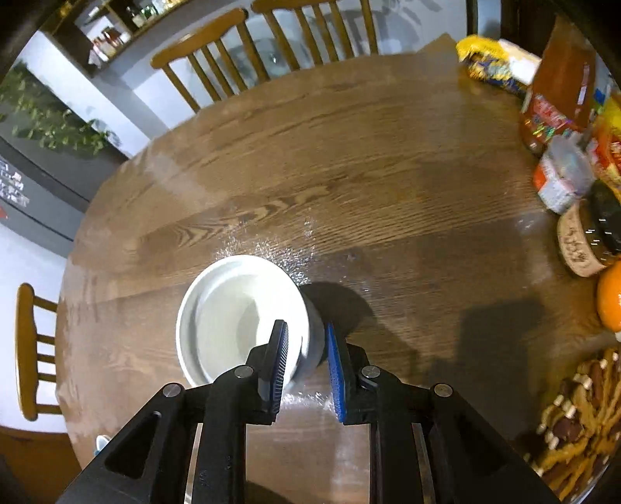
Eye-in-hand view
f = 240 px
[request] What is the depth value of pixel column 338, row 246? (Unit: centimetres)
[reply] 17.2 cm
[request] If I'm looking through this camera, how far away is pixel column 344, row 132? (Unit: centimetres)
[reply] 20.8 cm
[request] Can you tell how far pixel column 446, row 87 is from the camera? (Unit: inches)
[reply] 7.7 in
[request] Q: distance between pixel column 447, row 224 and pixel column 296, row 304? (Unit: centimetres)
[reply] 12.6 cm
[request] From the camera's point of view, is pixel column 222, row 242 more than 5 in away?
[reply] yes
